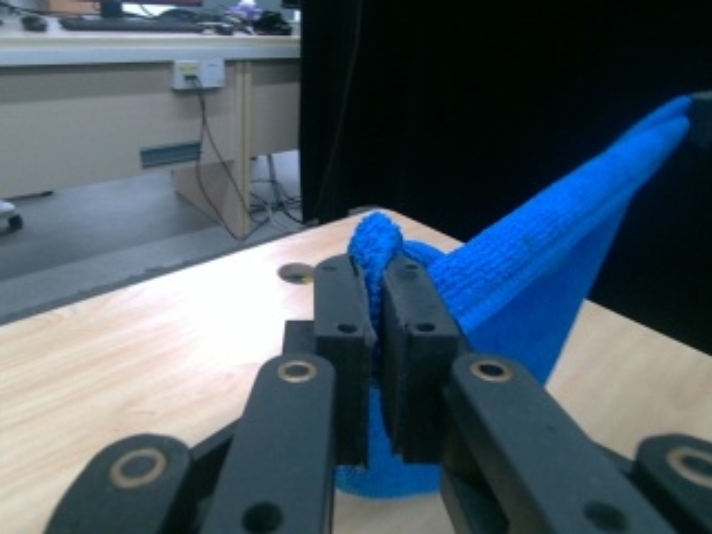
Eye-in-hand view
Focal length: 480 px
whether the point at x=314, y=25 is farther from the viewer than the point at x=3, y=125
Answer: Yes.
How far off is the point at x=432, y=350 from whoever took this picture in cm? No need to be exact.
Answer: Along the camera's viewing axis, the point at x=432, y=350 is 8 cm out.
What is the distance between the point at x=432, y=350 and the point at x=528, y=172, measured point to point in cm? No need to be exact.
Answer: In the real scene, the point at x=432, y=350 and the point at x=528, y=172 are separated by 140 cm, point to point.
